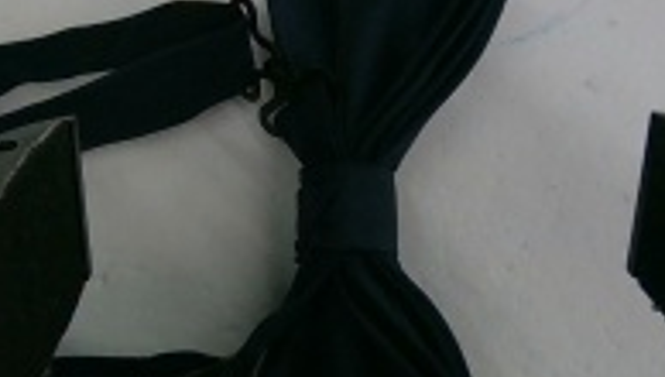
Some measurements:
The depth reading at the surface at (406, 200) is 15.3 cm.
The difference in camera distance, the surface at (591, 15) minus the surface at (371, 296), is 4.3 cm.
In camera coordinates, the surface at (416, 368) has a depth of 11.9 cm.
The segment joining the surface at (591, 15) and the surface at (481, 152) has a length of 4.2 cm.
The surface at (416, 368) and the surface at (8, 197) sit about 6.9 cm from each other.
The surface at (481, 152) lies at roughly 15.7 cm from the camera.
